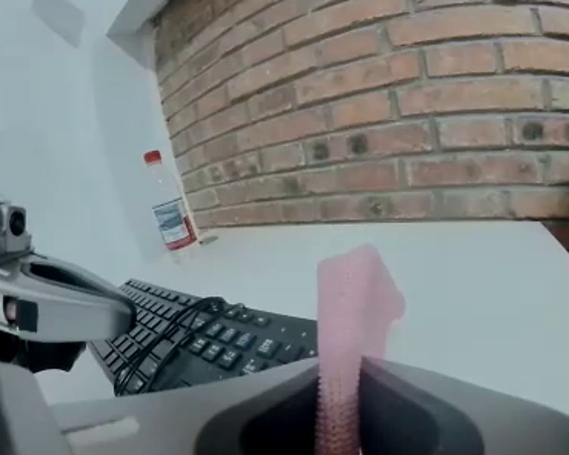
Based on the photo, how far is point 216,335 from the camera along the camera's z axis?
18.7 centimetres

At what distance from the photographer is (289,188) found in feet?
1.675

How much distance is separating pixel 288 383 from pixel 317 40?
495 mm

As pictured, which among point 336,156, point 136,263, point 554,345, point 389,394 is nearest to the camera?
point 389,394

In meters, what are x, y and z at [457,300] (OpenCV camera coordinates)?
(0.154, 0.066, 0.164)

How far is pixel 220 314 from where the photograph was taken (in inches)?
8.50

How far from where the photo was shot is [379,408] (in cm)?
6.2

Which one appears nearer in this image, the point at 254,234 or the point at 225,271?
the point at 225,271

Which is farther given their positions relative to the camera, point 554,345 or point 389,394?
point 554,345

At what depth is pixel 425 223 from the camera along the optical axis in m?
0.351

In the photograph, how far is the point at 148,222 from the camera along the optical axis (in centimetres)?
69.6

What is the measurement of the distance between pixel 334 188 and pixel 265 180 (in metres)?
0.174

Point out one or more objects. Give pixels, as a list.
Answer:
- cloth (351, 320)

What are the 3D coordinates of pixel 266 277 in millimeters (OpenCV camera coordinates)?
(-26, 69, 323)

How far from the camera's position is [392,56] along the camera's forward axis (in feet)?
0.993

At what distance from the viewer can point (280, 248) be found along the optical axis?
0.419 metres

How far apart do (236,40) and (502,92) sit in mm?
536

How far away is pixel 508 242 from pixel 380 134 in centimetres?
26.6
